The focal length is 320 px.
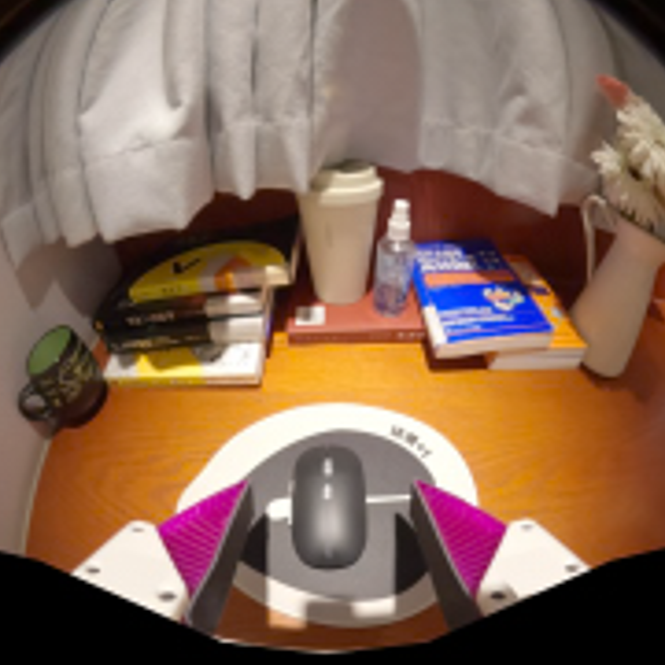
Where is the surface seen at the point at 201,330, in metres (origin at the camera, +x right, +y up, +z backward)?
(-0.145, 0.004, -0.339)

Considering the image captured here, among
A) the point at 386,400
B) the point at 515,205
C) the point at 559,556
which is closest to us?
the point at 559,556

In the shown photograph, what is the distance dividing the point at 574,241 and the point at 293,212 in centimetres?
49.0

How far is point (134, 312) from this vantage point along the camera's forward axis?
1.138 feet

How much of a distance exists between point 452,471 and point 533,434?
10.9 cm

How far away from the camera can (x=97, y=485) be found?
24.5 cm

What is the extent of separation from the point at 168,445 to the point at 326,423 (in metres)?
0.167

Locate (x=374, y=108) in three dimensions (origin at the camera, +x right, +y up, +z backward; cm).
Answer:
(4.4, 23.0, -26.8)

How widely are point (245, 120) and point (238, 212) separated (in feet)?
0.806

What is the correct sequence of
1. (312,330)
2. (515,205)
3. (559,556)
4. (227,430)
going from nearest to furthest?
(559,556) → (227,430) → (312,330) → (515,205)

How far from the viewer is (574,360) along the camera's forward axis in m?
0.330

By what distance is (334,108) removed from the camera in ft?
0.762

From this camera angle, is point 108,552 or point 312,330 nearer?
point 108,552

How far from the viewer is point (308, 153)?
0.781 feet

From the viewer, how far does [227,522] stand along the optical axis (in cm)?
10.6

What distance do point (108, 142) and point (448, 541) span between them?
312 millimetres

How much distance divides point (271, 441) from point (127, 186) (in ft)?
0.836

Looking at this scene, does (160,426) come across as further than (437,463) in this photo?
Yes

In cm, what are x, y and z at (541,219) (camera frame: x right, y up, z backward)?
(34.0, 19.3, -42.2)

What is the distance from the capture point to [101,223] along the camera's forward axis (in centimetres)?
19.5

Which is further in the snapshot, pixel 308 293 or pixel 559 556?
pixel 308 293

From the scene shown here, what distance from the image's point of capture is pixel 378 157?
32.3 cm

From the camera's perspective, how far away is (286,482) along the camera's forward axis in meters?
0.259
